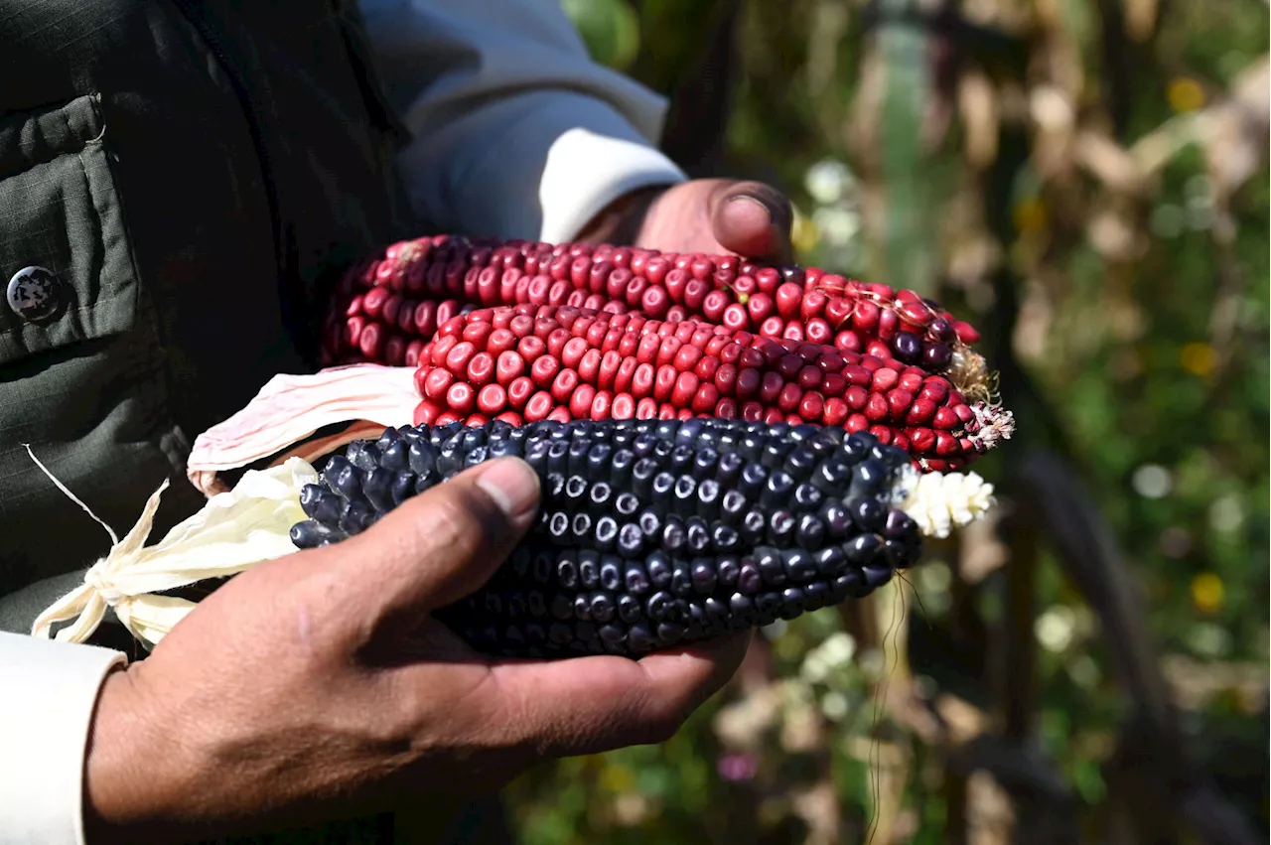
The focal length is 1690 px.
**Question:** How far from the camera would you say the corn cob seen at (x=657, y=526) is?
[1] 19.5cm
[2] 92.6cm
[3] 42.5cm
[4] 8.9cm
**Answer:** 3

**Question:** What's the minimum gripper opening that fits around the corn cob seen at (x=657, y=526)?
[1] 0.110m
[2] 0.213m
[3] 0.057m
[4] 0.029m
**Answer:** 3

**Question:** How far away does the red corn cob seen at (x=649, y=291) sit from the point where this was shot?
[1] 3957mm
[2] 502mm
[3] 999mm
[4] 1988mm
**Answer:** 2

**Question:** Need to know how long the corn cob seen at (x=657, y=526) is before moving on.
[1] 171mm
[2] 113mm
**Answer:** 1

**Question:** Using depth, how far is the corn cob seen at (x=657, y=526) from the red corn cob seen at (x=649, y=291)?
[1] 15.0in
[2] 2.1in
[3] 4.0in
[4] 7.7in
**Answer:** 3

